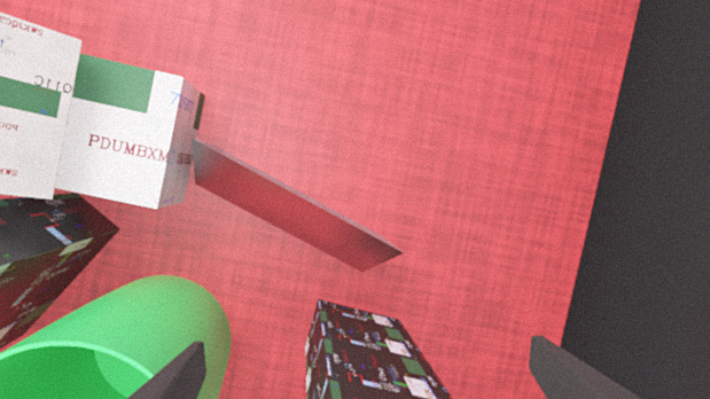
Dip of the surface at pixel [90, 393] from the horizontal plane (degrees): 87
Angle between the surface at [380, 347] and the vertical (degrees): 0
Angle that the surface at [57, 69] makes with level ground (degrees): 41
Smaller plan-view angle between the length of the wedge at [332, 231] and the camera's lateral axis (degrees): 29
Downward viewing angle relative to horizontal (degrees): 82
